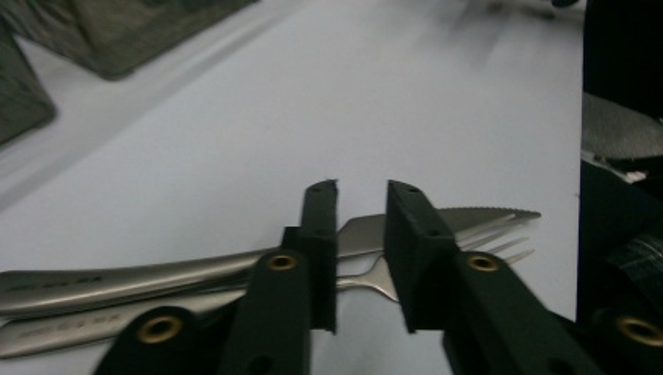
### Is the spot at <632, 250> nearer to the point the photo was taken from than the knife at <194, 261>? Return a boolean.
False

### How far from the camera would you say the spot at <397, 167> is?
About 18.5 centimeters

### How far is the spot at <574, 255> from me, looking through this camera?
About 16.5 centimeters

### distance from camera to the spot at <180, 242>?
About 14.1 centimeters

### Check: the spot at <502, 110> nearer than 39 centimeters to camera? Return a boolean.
True

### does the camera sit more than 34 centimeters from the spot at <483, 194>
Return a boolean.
False

